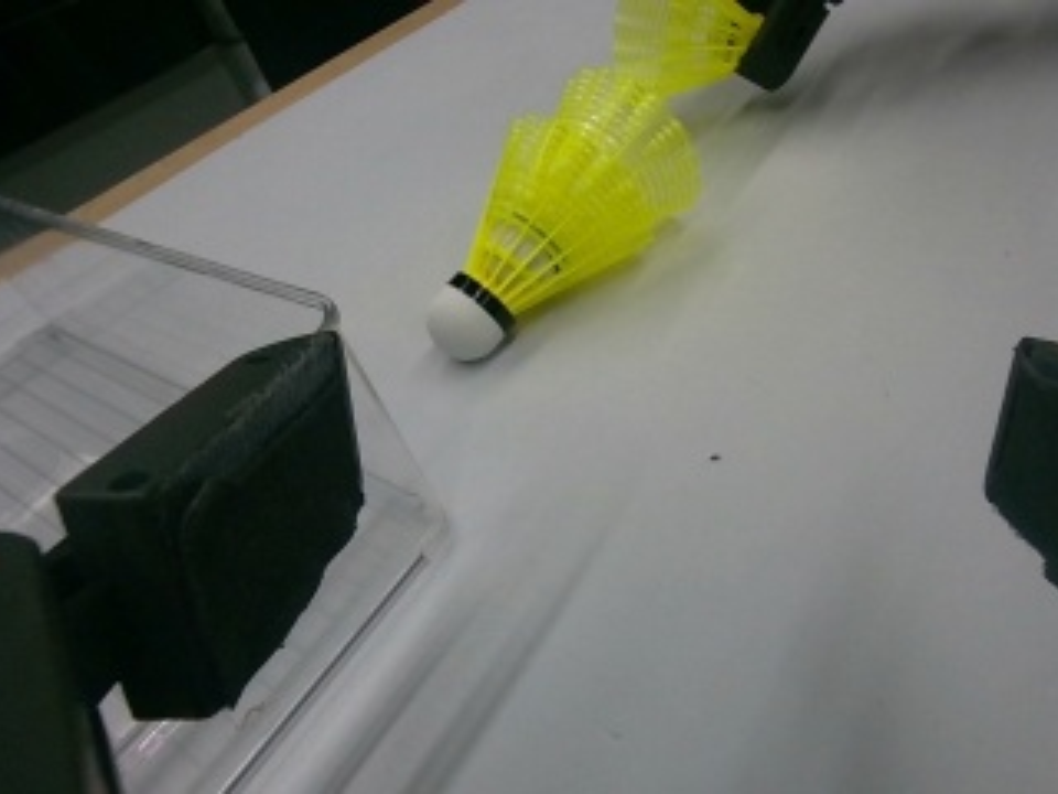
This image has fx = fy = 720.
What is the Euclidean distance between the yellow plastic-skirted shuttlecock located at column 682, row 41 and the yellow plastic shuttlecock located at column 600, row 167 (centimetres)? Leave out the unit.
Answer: 9.7
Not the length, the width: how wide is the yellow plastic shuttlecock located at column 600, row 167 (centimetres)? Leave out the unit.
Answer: 4.9
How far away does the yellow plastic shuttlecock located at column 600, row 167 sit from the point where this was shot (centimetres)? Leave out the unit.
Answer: 24.6
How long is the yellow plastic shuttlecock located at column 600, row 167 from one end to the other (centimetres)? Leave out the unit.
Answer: 10.3
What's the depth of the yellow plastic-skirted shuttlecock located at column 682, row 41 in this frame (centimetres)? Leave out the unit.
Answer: 30.2
